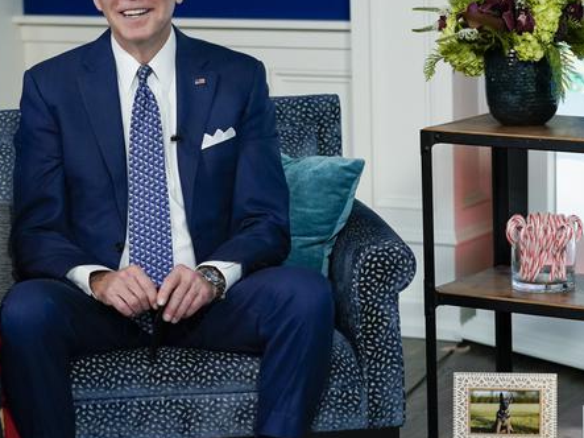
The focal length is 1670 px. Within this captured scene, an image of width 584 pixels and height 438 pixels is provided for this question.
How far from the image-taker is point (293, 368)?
3049 millimetres

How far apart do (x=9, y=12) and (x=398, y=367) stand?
267 centimetres

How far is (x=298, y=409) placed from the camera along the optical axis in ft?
10.0

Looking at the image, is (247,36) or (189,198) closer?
(189,198)

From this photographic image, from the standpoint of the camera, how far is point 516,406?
11.3 feet

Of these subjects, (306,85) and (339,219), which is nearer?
(339,219)

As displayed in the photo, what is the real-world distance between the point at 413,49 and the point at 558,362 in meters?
0.93

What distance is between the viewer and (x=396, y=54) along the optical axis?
4599 millimetres

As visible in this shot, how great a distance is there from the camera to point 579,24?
3.31 metres

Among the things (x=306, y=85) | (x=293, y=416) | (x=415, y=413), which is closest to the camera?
(x=293, y=416)

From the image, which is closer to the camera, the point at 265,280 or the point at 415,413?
the point at 265,280

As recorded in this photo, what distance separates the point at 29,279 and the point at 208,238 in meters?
0.36

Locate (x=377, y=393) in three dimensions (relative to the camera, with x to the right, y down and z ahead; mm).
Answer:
(162, 330, 3153)

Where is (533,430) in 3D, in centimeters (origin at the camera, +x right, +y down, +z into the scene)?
(49, 43, 342)

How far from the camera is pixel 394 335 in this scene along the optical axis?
3.16 m

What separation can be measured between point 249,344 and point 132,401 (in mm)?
246

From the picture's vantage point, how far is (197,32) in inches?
200

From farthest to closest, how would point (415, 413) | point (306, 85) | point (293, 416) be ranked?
1. point (306, 85)
2. point (415, 413)
3. point (293, 416)

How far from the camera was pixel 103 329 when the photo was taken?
3.15m

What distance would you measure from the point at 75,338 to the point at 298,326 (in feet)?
1.38

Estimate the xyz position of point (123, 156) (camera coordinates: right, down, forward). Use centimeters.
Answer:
(-33, -12, 327)

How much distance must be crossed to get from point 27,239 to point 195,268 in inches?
13.1

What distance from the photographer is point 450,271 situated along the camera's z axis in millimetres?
4701
